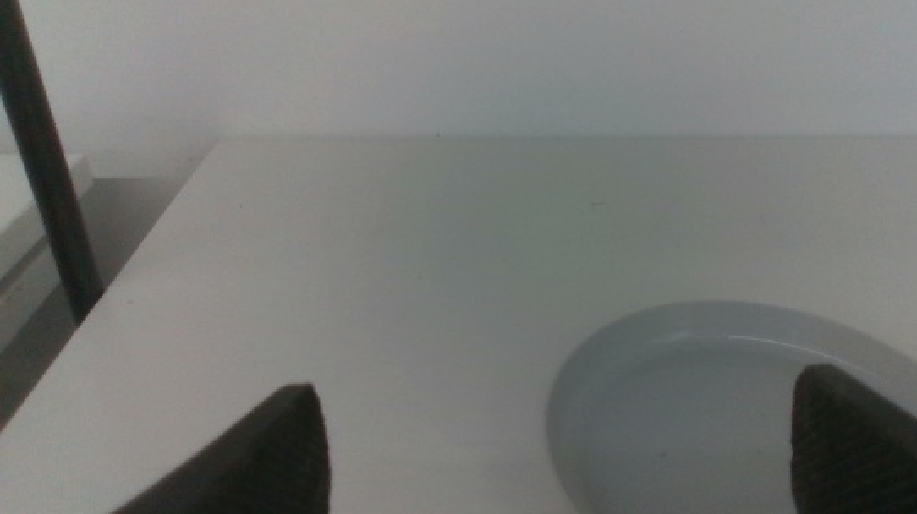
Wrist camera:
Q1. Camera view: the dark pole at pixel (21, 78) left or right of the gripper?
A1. Pretty sure it's left.

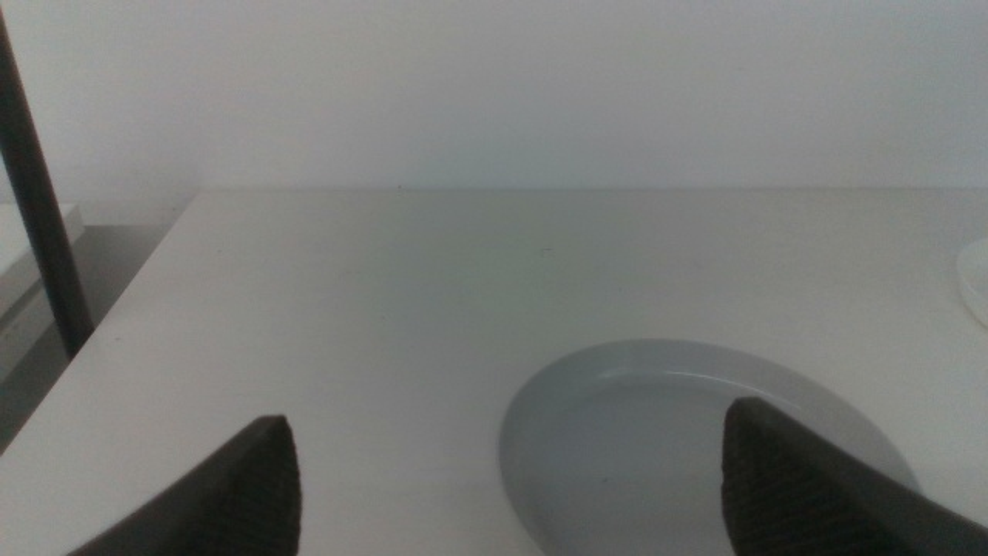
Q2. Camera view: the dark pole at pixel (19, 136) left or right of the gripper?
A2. Pretty sure it's left.

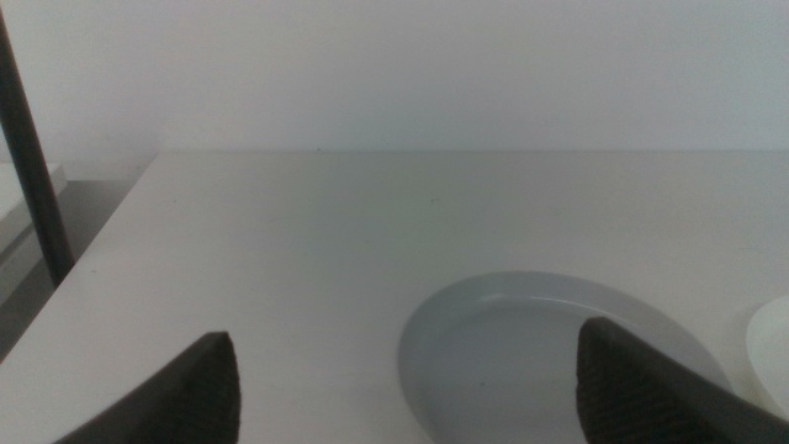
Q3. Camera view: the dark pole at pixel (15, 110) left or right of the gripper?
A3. Pretty sure it's left.

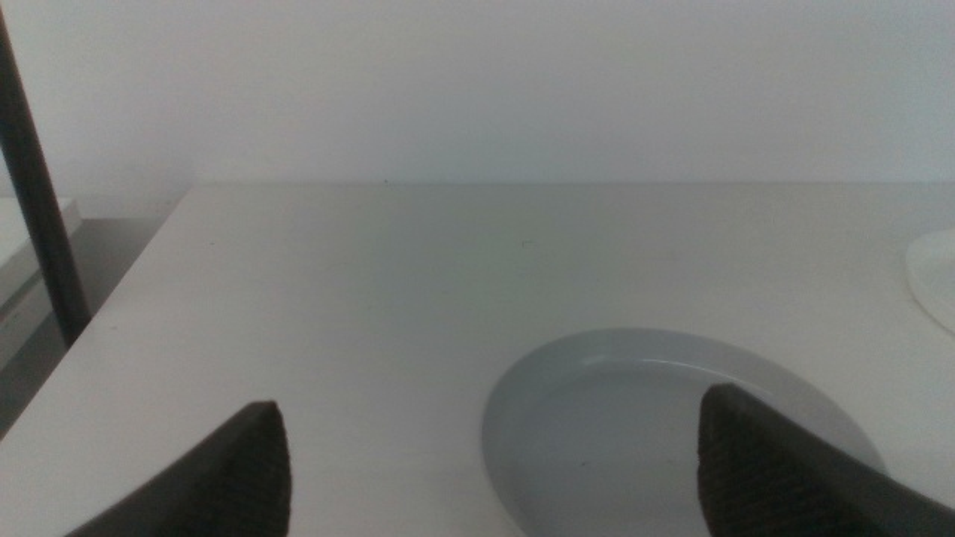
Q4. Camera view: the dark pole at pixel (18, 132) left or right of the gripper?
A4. Pretty sure it's left.

